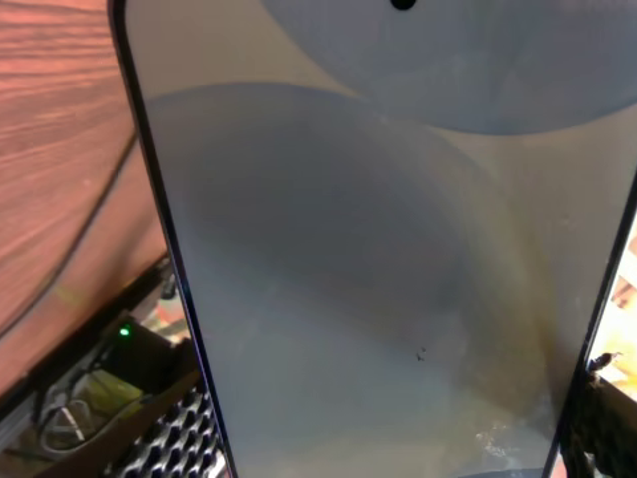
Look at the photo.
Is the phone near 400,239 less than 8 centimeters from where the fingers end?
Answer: Yes
